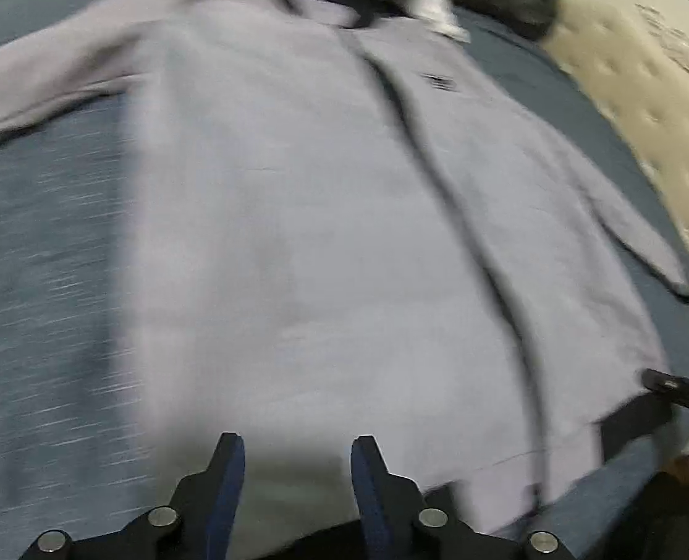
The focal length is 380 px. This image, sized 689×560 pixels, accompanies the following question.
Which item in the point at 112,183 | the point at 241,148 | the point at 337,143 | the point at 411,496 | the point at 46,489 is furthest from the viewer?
the point at 337,143

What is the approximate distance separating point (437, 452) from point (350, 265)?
111 mm

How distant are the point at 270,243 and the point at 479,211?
18.3cm

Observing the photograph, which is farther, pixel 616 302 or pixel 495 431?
pixel 616 302

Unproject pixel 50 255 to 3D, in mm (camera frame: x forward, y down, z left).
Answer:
(161, -21, 153)

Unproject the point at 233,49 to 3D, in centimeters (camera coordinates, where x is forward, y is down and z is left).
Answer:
(28.2, -20.6, 8.7)

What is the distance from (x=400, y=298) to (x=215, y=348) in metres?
0.107

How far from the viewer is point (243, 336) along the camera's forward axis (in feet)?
0.552

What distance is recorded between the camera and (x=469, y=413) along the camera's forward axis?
197 mm

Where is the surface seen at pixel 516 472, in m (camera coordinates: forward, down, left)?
(0.192, 0.108, -0.107)

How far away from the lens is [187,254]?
0.172 metres

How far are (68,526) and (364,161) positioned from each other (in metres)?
0.281

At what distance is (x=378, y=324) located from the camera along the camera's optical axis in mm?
203

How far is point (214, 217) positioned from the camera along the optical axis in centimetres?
19.2

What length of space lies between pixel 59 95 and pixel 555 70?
107.6cm

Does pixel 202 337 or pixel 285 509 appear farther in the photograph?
pixel 202 337

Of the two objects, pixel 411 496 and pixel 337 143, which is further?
pixel 337 143

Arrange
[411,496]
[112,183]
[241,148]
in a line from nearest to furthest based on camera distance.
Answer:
[411,496]
[112,183]
[241,148]

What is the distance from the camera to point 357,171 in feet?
0.865

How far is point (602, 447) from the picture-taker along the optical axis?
0.757 ft

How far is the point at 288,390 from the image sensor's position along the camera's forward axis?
16.5 cm

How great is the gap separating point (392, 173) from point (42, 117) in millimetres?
261

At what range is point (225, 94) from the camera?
25.1 cm
